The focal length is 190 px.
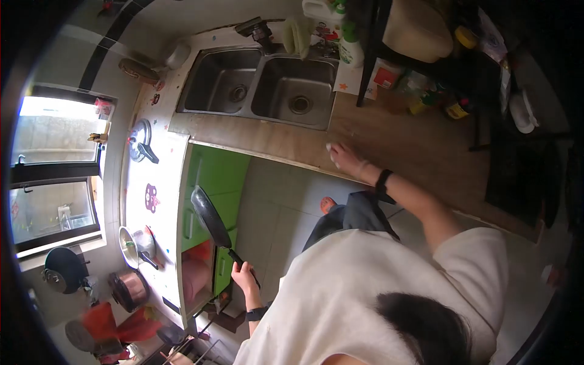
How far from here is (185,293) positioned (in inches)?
35.00

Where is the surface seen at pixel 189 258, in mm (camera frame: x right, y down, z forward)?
(-600, 382, 884)

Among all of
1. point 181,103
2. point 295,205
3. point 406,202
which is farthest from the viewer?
point 295,205

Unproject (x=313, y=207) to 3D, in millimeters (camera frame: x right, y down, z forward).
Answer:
(130, 118, 1356)

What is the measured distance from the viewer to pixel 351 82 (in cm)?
55.0

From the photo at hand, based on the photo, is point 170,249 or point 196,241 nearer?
point 170,249

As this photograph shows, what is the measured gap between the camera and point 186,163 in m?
0.712

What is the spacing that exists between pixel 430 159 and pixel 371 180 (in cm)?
23.1

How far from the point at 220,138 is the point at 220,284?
1.135 m

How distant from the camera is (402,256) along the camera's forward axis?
22.4 cm

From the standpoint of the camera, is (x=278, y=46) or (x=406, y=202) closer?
(x=406, y=202)

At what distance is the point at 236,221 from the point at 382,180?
1.234m

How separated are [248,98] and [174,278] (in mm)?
958

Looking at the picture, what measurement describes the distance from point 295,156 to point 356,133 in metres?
0.209

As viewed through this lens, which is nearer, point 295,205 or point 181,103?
point 181,103

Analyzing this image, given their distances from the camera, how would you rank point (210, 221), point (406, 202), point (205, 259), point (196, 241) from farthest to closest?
point (205, 259)
point (196, 241)
point (210, 221)
point (406, 202)

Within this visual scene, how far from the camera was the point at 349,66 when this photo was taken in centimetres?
54.3

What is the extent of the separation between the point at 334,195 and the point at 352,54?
39.30 inches

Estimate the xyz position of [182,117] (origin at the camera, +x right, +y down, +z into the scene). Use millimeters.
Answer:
(-515, -333, 688)

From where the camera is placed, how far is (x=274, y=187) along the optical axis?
1.356 metres

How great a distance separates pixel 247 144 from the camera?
0.631 metres

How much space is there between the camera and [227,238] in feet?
1.590

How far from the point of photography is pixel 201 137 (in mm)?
666
